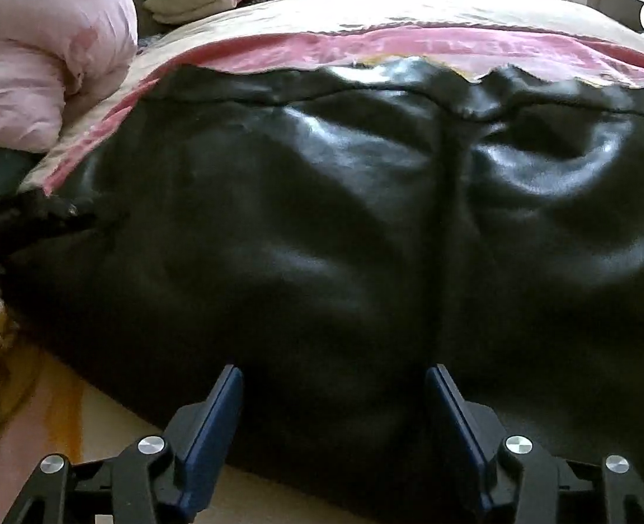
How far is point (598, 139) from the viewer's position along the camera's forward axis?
13.4 cm

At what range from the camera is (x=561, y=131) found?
0.473 feet

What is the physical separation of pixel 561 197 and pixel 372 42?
44.3 cm

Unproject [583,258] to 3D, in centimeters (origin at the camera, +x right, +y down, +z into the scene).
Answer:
(9.3, -0.3, 10.4)

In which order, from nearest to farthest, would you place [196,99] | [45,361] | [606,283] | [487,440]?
[487,440]
[606,283]
[45,361]
[196,99]

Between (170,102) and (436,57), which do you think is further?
(436,57)

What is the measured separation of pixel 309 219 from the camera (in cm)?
14.3

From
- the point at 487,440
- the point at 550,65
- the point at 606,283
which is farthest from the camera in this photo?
the point at 550,65

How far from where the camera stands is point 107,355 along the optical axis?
0.451 ft

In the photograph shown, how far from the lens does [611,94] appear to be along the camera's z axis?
147 mm

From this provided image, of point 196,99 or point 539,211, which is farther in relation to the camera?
point 196,99

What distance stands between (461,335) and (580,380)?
4.5 centimetres

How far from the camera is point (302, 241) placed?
0.137 m

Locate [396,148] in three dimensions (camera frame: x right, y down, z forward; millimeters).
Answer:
(34, -53, 160)

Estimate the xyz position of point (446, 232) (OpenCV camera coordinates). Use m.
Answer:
(0.047, -0.012, 0.130)

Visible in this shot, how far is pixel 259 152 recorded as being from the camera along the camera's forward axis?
17.6 cm

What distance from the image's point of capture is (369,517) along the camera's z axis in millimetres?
93

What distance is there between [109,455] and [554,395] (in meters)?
0.175

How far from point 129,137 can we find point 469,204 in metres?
0.236

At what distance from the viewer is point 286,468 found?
0.104 metres

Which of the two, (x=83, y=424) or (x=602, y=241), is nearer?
(x=602, y=241)

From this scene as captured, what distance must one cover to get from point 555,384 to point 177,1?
211.0cm

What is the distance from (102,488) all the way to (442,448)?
8.6 centimetres
